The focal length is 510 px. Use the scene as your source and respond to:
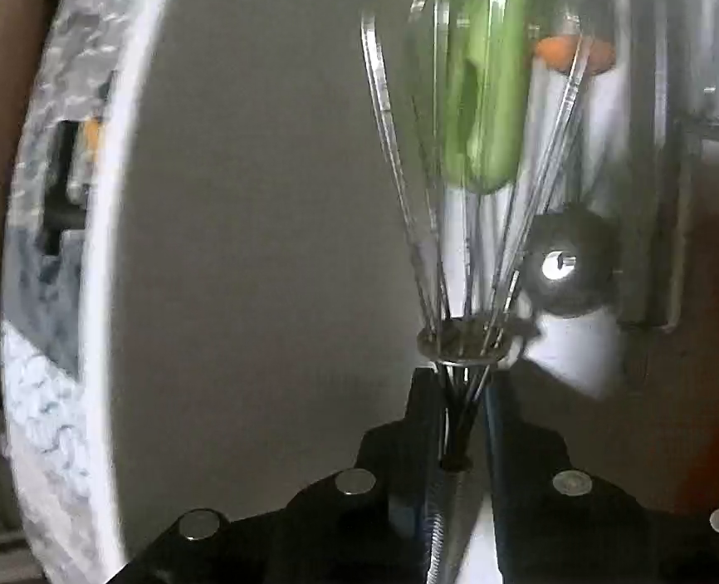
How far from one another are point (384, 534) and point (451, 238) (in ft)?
0.289

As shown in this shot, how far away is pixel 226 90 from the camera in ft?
0.283

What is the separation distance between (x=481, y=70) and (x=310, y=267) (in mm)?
68

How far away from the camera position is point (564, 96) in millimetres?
117

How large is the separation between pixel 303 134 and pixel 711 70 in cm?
10.2

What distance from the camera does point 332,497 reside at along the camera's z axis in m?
0.082

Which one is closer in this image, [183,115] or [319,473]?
[183,115]

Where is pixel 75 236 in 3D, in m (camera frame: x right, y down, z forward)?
(-0.198, -0.033, 0.313)

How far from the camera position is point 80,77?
33.5 cm

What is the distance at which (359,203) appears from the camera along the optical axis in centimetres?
11.9

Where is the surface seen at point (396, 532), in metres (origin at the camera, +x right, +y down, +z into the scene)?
(0.004, 0.038, 0.075)

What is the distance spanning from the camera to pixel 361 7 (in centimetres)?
10.7

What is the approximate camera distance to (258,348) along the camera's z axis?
4.00 inches

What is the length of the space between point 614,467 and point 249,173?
0.367 ft

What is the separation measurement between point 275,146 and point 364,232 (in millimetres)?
34

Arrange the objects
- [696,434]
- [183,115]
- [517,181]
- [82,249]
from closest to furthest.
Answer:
[183,115] → [696,434] → [517,181] → [82,249]

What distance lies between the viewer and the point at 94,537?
32.2 cm

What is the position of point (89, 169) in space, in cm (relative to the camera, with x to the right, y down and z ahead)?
(-18.6, -7.6, 30.4)

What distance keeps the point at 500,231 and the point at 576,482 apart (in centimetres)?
7.3

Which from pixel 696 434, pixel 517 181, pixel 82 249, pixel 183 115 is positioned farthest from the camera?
pixel 82 249

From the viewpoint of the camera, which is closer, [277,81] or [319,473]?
[277,81]

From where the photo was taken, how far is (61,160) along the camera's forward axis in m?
0.319

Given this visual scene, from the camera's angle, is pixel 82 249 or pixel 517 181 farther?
pixel 82 249
